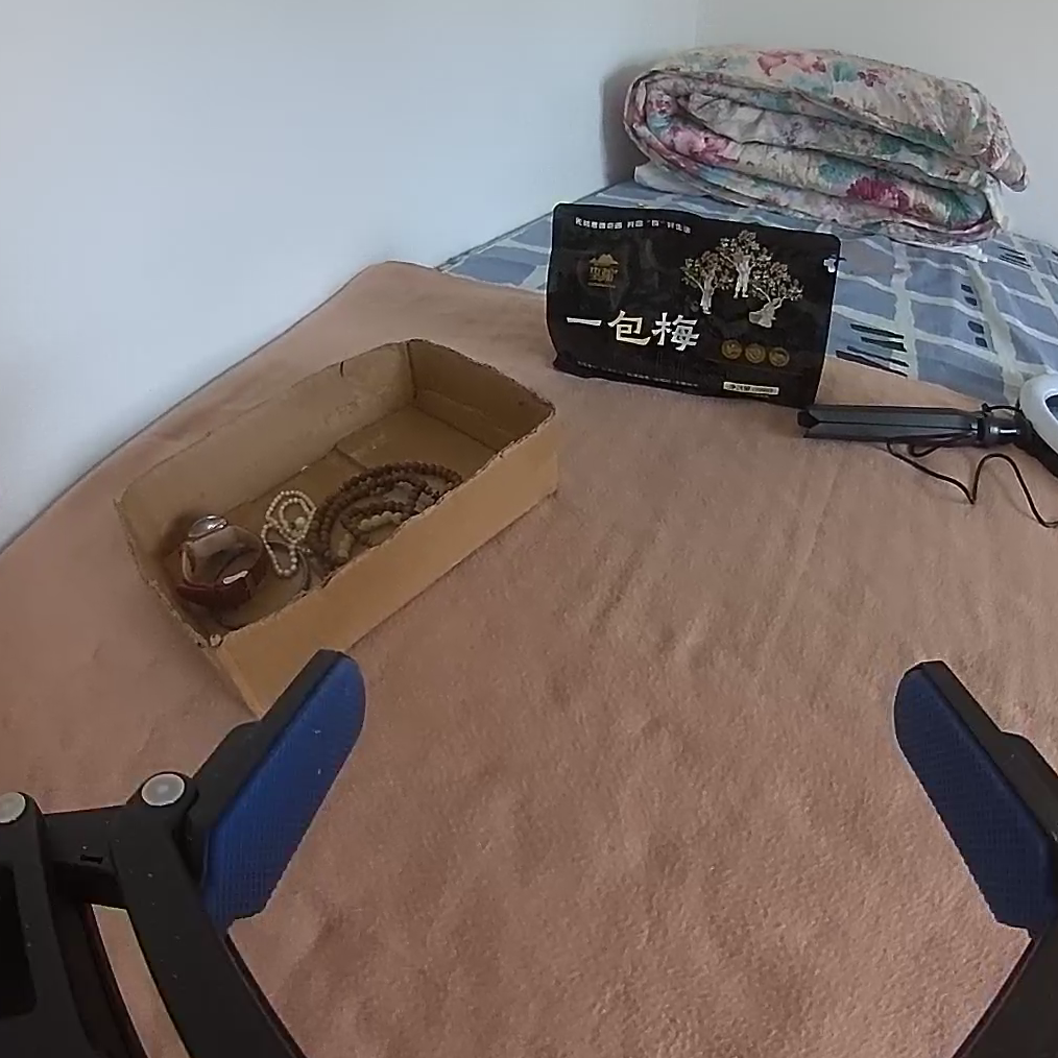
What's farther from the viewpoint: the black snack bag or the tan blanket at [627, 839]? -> The black snack bag
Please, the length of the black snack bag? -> 23.3 cm
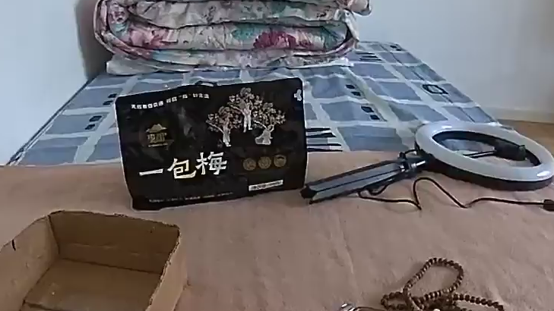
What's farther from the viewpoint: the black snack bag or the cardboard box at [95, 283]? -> The black snack bag
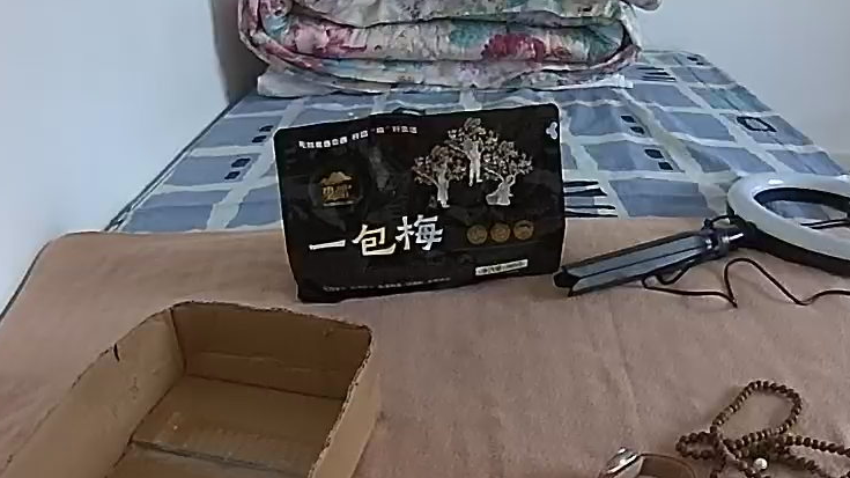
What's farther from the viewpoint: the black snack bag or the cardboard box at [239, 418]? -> The black snack bag
